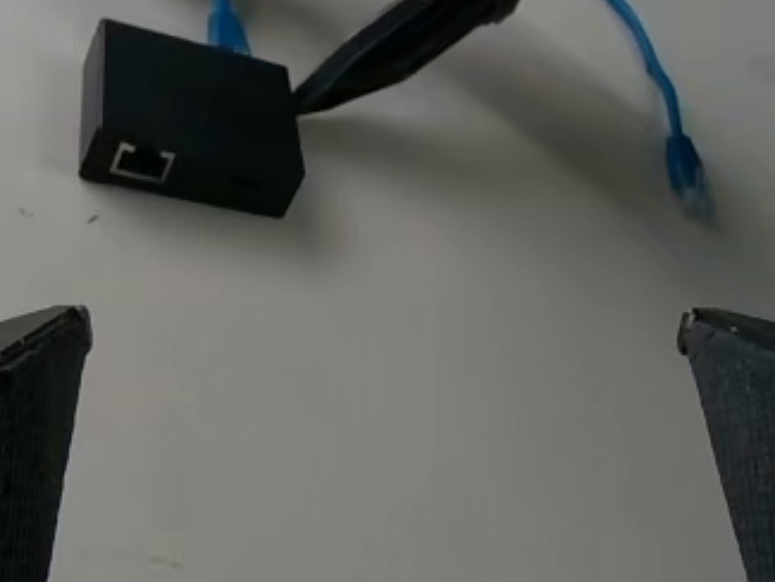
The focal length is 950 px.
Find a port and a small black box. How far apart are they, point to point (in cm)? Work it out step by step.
Port: at (149, 168), depth ≈ 24.0 cm
Small black box: at (187, 120), depth ≈ 24.7 cm
Gap across the image ≈ 1.6 cm
Depth gap = 24.7 - 24.0 = 0.7 cm
Distance = √(gap across the image² + depth gap²) = √(1.6² + 0.7²) = 1.7 cm
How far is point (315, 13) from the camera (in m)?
0.33
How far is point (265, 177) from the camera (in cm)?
25.1
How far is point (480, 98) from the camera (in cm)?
33.7
